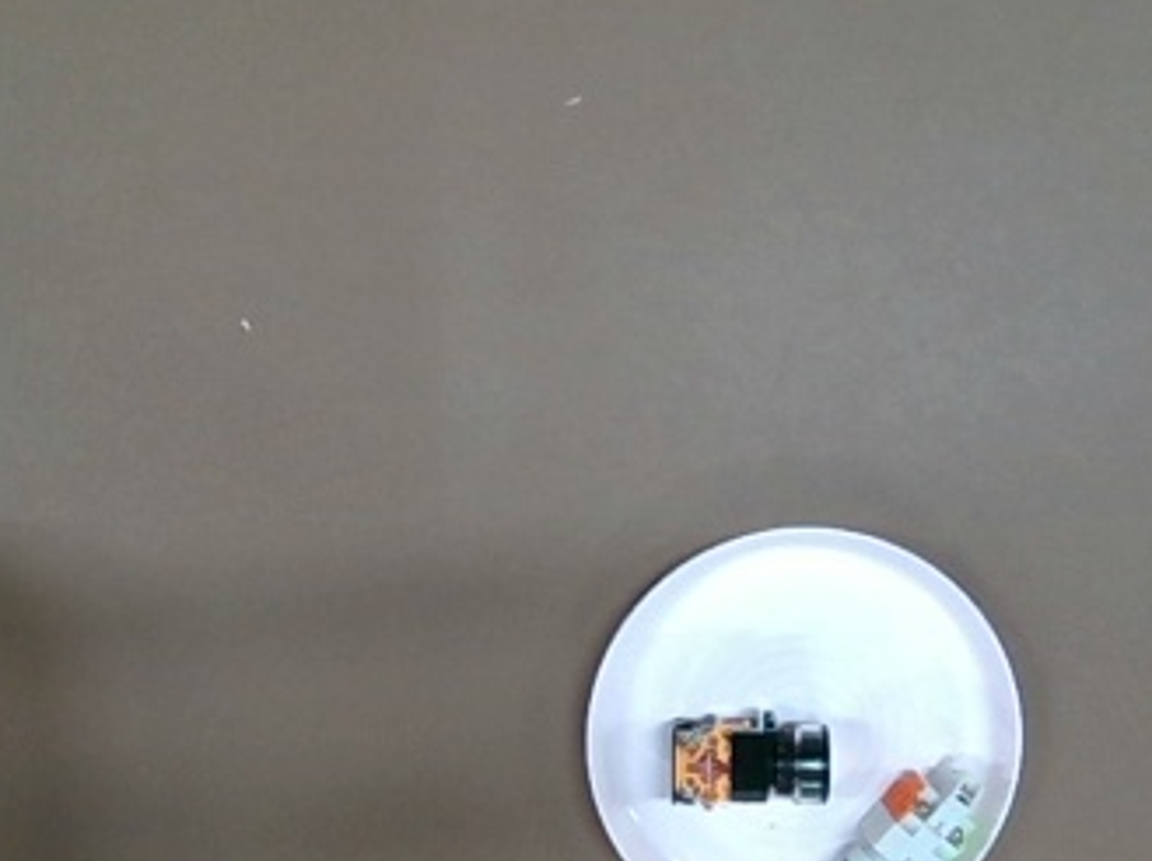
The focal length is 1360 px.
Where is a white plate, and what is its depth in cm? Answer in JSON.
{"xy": [807, 624], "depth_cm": 58.3}
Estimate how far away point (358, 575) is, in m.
0.594
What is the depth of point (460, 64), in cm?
56.3
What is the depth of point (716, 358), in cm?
57.5
